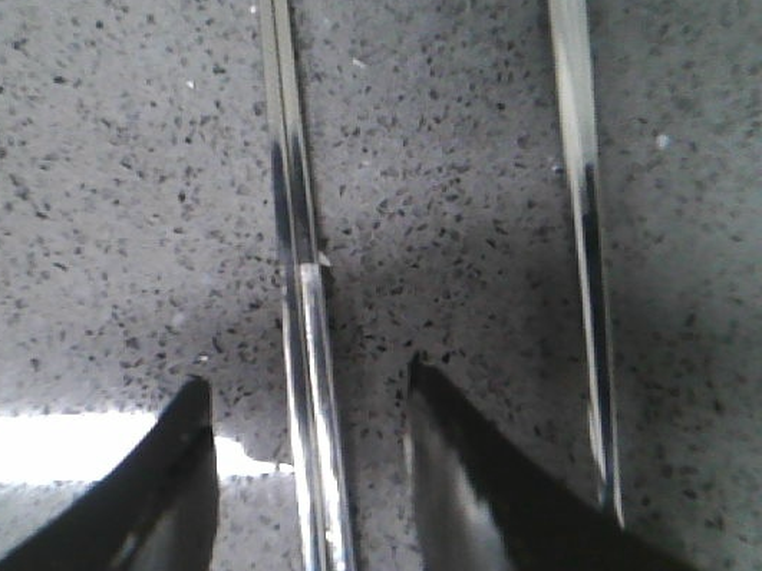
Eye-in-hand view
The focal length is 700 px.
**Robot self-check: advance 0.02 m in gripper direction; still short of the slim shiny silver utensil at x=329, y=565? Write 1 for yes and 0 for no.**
1

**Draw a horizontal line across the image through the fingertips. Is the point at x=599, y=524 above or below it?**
below

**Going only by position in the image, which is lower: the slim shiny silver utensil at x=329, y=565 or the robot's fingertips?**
the slim shiny silver utensil at x=329, y=565

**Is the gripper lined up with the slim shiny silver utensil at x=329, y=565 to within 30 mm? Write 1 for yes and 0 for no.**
0

